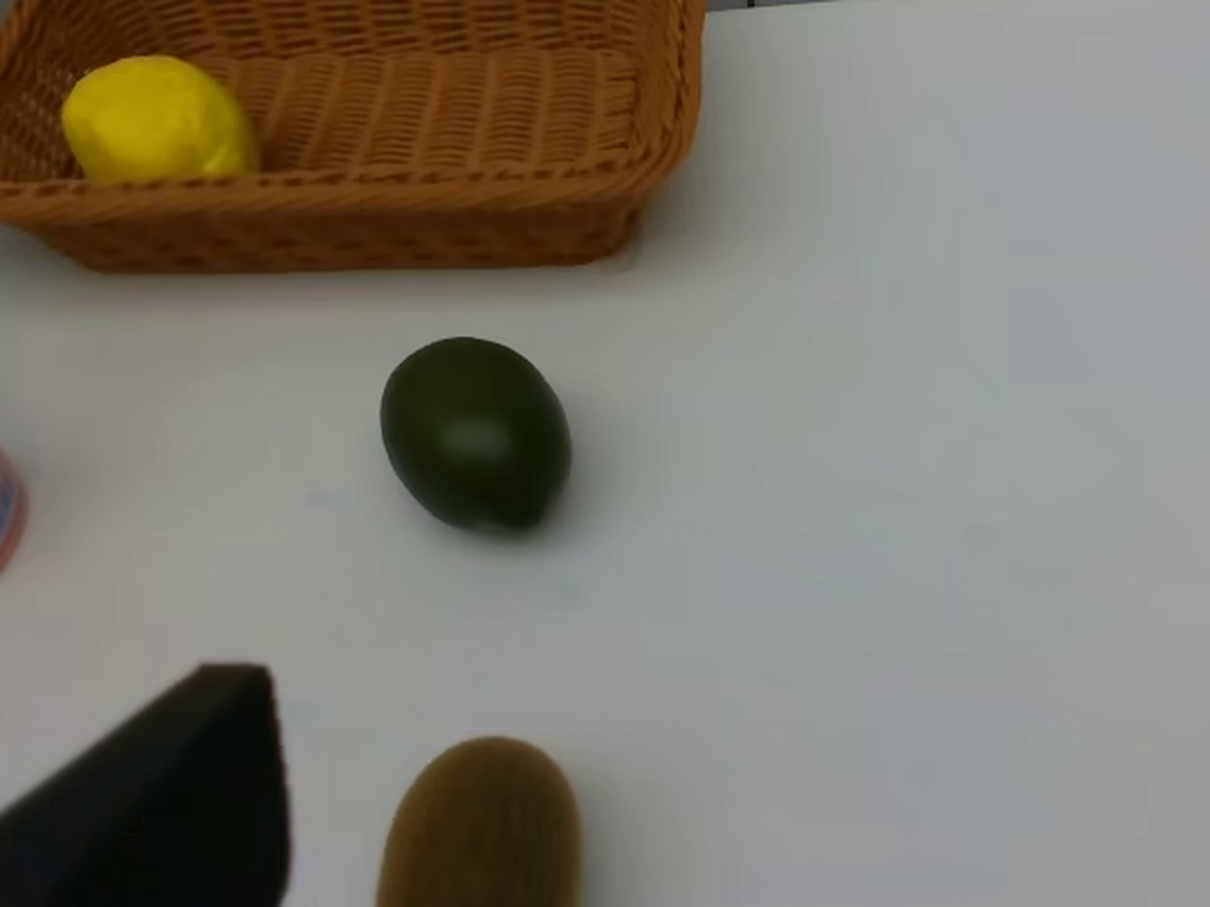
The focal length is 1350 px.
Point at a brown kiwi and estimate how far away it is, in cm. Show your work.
Pixel: (477, 827)
Endpoints: (393, 821), (580, 821)
Apparent size = 580 - 393 = 187 px
Physical size ≈ 4.9 cm
Depth = focal length * physical size / apparent size = 1350 * 4.9 / 187 = 35.4 cm
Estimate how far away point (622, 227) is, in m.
0.539
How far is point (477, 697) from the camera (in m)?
0.423
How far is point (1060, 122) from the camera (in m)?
0.609
